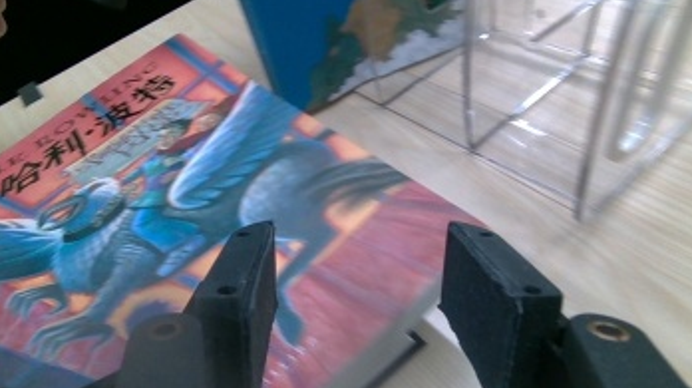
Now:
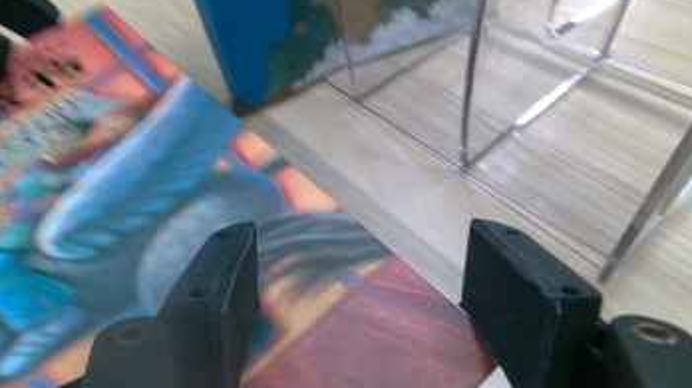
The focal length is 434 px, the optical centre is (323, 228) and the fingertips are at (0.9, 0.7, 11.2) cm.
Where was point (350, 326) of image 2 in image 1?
[383, 223]
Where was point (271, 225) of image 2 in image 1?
[326, 171]
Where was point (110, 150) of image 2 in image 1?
[207, 139]
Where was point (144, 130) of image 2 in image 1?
[228, 122]
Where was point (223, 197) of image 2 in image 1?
[291, 159]
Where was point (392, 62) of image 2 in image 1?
[410, 73]
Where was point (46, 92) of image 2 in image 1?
[152, 104]
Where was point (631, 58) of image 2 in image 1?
[608, 55]
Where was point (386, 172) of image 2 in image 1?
[408, 157]
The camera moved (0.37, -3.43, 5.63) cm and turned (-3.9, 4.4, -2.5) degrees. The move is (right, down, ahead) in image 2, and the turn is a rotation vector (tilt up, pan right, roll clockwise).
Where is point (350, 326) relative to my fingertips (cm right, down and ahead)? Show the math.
Match in image 1: (383, 223)
Lens distortion: small
With the camera's turn undone = (383, 223) rotated by (3.9, -4.4, 2.5) degrees = (350, 195)
Shift in y = 195 - 326 = -131 px
Pixels from centre = 195 - 228 = -33 px
Depth = (focal length · move down - pixels from centre · move ahead) / shift = (434 · (-3.43) - (-33) · 5.63) / (-131) = (-1488.62 - (-185.79)) / (-131) = -1302.83 / (-131) = 9.9 cm
Right of the camera = (x - centre x) · depth / focal length = (350 - 323) · 9.9 / 434 = 0.6 cm
Down from the camera = (y - centre y) · depth / focal length = (326 - 228) · 9.9 / 434 = 2.2 cm
From the fingertips = (right, down, depth) - fingertips = (0.6, 2.2, 9.9) - (0.9, 0.7, 11.2) = (-0.3, 1.5, -1.3) cm
If I closed now, would that point be between the fingertips? maybe
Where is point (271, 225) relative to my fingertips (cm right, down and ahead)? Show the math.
Match in image 1: (326, 171)
Lens distortion: small
With the camera's turn undone = (326, 171) rotated by (3.9, -4.4, 2.5) degrees = (296, 140)
Shift in y = 140 - 225 = -85 px
Pixels from centre = 140 - 228 = -88 px
Depth = (focal length · move down - pixels from centre · move ahead) / shift = (434 · (-3.43) - (-88) · 5.63) / (-85) = (-1488.62 - (-495.44)) / (-85) = -993.18 / (-85) = 11.7 cm
Right of the camera = (x - centre x) · depth / focal length = (271 - 323) · 11.7 / 434 = -1.4 cm
Down from the camera = (y - centre y) · depth / focal length = (225 - 228) · 11.7 / 434 = -0.1 cm
From the fingertips = (right, down, depth) - fingertips = (-1.4, -0.1, 11.7) - (0.9, 0.7, 11.2) = (-2.3, -0.8, 0.5) cm
If I closed now, would that point be between the fingertips? maybe
